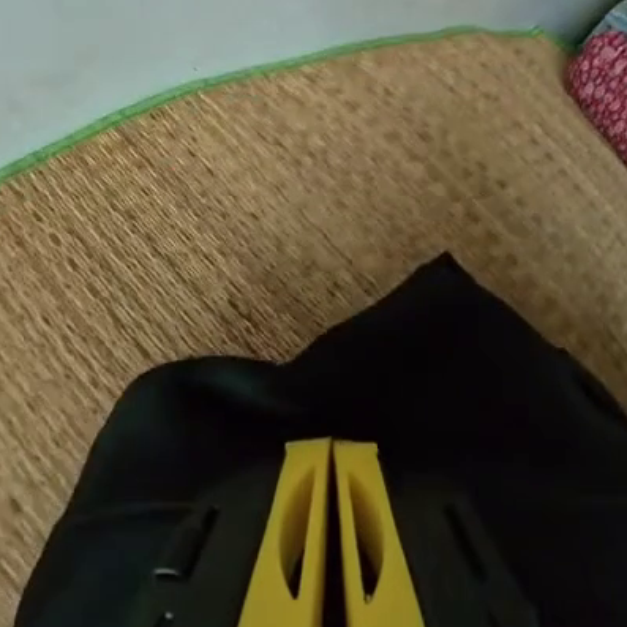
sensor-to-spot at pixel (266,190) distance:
36 cm
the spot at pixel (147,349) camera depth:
28 cm
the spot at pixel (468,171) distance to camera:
45 cm
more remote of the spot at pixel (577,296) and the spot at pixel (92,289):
the spot at pixel (577,296)
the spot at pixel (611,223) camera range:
50 cm
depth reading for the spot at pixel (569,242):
45 cm
